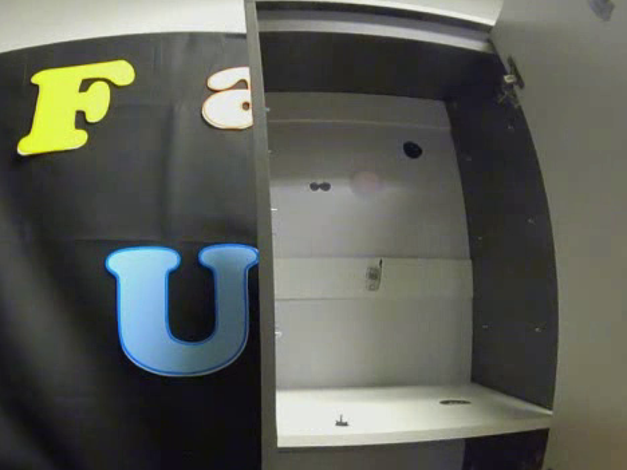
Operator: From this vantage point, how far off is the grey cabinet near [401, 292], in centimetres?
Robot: ~71.0 centimeters.
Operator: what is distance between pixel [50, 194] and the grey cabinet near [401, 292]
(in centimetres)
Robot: ~77.3 centimeters.
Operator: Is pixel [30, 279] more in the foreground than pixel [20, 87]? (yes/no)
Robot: Yes.
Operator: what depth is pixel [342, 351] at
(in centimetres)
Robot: ~66.9 centimeters.
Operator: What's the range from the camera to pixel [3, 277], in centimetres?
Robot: ~75.8 centimeters.
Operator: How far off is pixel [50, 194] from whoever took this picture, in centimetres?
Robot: ~83.6 centimeters.
